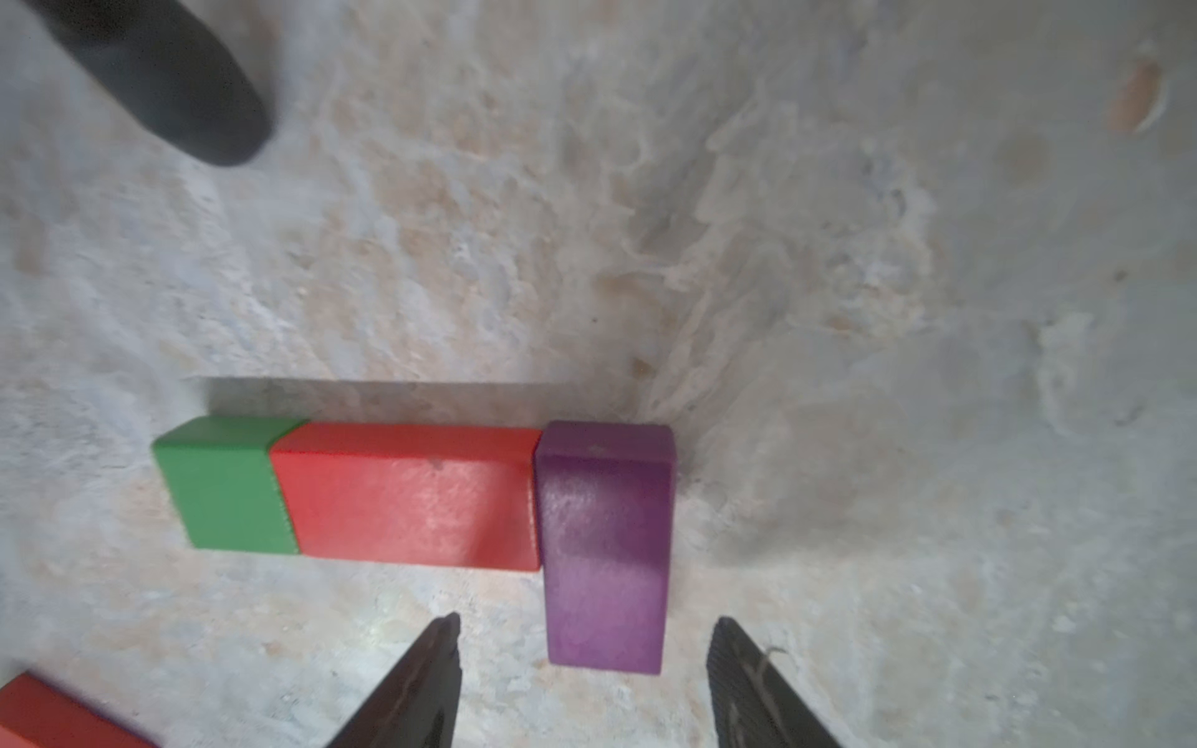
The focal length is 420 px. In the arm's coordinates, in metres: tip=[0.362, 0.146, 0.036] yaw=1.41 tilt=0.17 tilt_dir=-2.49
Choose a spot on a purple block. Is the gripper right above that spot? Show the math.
Purple block: pixel (603, 545)
Going straight down, the gripper lands at: (588, 609)
Gap right in the image ≈ 0.003 m
Gap up in the image ≈ 0.018 m
Image right, in the arm's axes = (cos(yaw), sin(yaw)) = (cos(1.41), sin(1.41)) = (0.160, 0.987)
Image up, in the arm's axes = (-sin(yaw), cos(yaw)) = (-0.987, 0.160)
Move = gap right × image right + gap up × image up = 0.003 × (0.160, 0.987) + 0.018 × (-0.987, 0.160) = (-0.017, 0.006) m
New position = tip + move = (0.362, 0.146) + (-0.017, 0.006) = (0.345, 0.152) m
Length of the move = √((-0.017)² + 0.006²) = 0.018 m
Lined up (within 0.02 m)? 0.018 < 0.02, so yes
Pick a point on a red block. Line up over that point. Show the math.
Red block: pixel (409, 500)
Going straight down, the gripper lands at: (588, 609)
Gap right in the image ≈ -0.042 m
Gap up in the image ≈ 0.025 m
Image right, in the arm's axes = (cos(yaw), sin(yaw)) = (cos(1.41), sin(1.41)) = (0.160, 0.987)
Image up, in the arm's axes = (-sin(yaw), cos(yaw)) = (-0.987, 0.160)
Move = gap right × image right + gap up × image up = -0.042 × (0.160, 0.987) + 0.025 × (-0.987, 0.160) = (-0.031, -0.037) m
New position = tip + move = (0.362, 0.146) + (-0.031, -0.037) = (0.331, 0.109) m
Length of the move = √((-0.031)² + (-0.037)²) = 0.048 m
Lined up already (within 0.02 m)? 0.048 ≥ 0.02, so no
